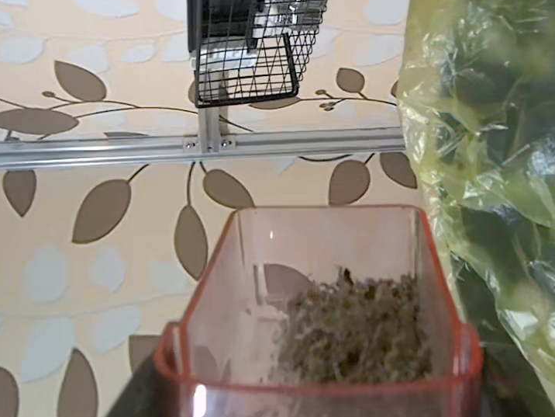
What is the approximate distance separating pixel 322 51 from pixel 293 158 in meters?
0.289

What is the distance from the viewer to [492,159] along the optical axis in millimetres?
192

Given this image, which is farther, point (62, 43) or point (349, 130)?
point (349, 130)

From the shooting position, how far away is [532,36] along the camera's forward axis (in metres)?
0.183

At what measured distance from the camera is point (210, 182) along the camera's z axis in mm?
952

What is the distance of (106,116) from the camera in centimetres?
85.6

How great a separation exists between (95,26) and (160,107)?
211 mm

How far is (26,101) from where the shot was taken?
81.4cm

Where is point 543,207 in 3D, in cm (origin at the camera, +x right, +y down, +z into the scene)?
(10.0, -0.1, 19.1)

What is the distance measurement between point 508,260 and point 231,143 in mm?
750

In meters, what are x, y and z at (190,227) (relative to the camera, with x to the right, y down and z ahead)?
(-0.145, 0.023, 0.930)

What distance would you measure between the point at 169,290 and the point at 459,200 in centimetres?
72.7

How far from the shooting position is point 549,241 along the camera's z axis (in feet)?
0.707

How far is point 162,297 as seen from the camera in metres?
0.899

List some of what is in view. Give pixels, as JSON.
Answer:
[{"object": "pink see-through pencil sharpener tray", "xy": [320, 366]}]

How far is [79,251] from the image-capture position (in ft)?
3.028

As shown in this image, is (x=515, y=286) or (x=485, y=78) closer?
(x=485, y=78)

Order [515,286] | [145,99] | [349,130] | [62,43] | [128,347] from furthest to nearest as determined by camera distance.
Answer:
[349,130] > [128,347] > [145,99] > [62,43] > [515,286]
